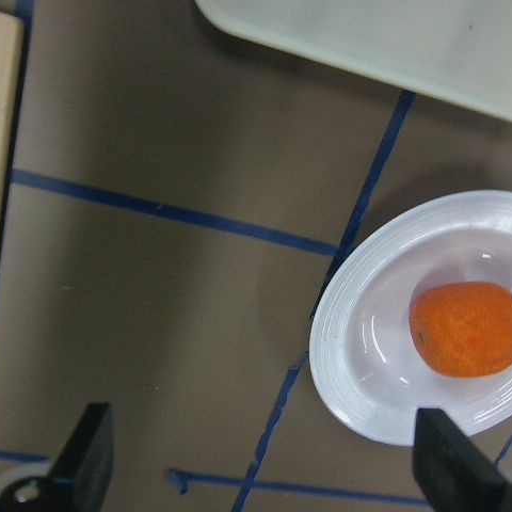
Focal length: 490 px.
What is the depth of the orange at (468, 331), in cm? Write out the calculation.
Real size ≈ 7.3 cm
Endpoints: (464, 283), (472, 375)
Size in the image = √((472 - 464)² + (375 - 283)²) = 92 px
Distance = focal length · real size / size in the image = 490 · 7.3 / 92 = 38.9 cm
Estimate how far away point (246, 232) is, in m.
0.41
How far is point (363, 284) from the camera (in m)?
0.40
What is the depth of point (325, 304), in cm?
39.6
